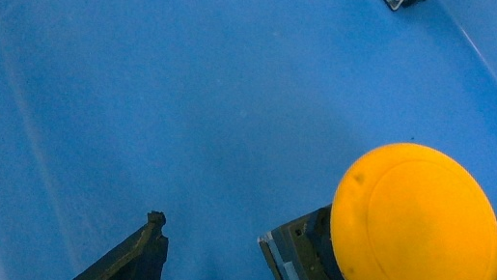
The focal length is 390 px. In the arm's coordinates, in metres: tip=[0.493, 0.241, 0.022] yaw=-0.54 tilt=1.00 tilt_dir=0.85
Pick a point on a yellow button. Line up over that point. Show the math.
Yellow button: at (415, 238)
Where the gripper would land: (322, 233)
Offset right in the image ≈ 0.007 m
Offset up in the image ≈ -0.006 m
Image right, in the arm's axes = (cos(yaw), sin(yaw)) = (cos(-0.54), sin(-0.54)) = (0.858, -0.514)
Image up, in the arm's axes = (-sin(yaw), cos(yaw)) = (0.514, 0.858)
Move = offset right × image right + offset up × image up = 0.007 × (0.858, -0.514) + (-0.006) × (0.514, 0.858) = (0.003, -0.009) m
New position = tip + move = (0.493, 0.241) + (0.003, -0.009) = (0.496, 0.232) m
Distance to move = √(0.003² + (-0.009)²) = 0.009 m
Lined up before the move (within 0.02 m)? 0.009 < 0.02, so yes
